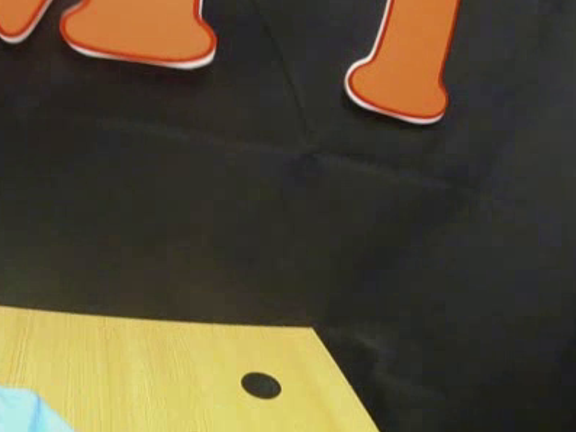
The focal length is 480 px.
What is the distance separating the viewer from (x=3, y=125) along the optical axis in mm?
400

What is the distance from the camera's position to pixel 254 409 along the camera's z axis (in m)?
0.489

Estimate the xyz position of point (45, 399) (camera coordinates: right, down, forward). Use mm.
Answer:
(-226, 213, 384)

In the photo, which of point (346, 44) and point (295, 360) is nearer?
point (346, 44)

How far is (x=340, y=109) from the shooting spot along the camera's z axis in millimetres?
553

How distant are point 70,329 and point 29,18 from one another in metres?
0.421

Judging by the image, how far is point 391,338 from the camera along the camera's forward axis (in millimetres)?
796

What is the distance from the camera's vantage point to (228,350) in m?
0.591

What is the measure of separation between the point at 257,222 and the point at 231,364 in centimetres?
20.3

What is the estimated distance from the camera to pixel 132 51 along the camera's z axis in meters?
0.419

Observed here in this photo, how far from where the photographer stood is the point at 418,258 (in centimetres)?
74.2

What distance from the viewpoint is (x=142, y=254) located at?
55.0 centimetres

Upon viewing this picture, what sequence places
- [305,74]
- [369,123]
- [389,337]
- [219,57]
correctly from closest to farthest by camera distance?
[219,57], [305,74], [369,123], [389,337]

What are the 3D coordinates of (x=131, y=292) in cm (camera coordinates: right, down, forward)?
(-20.0, 11.3, 56.8)

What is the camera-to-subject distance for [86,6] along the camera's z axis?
1.233 feet

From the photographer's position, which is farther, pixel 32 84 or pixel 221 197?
pixel 221 197

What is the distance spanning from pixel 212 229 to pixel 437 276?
0.430 meters

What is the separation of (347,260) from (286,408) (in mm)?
258

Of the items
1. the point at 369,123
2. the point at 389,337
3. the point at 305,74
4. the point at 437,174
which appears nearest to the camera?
the point at 305,74

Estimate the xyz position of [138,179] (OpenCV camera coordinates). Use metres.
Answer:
(-0.164, -0.047, 0.496)

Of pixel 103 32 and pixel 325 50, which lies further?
pixel 325 50

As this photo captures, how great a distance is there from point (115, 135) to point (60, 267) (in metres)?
0.206

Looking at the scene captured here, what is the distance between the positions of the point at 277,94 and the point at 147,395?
398 millimetres
